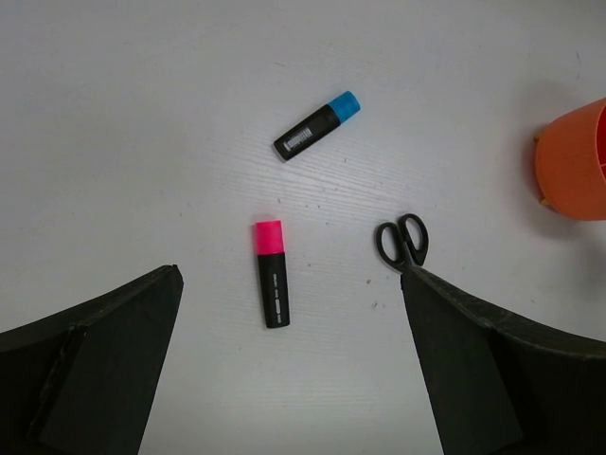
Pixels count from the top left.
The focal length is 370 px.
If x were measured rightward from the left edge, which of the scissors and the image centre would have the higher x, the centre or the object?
The object
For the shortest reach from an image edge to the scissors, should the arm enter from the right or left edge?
Right
